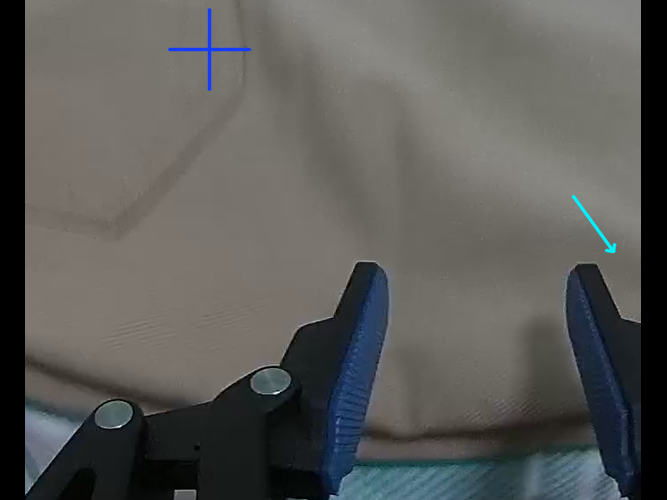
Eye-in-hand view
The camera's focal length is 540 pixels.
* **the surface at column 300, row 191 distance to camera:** 5.8 inches
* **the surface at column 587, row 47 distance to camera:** 6.6 inches
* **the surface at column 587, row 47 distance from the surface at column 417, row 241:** 4.0 inches
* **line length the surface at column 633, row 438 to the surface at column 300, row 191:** 4.2 inches
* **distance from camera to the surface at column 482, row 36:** 6.8 inches
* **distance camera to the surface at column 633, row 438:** 2.7 inches
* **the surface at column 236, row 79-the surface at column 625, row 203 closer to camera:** the surface at column 625, row 203
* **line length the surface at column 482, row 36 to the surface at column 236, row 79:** 3.4 inches
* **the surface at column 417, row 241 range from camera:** 5.5 inches
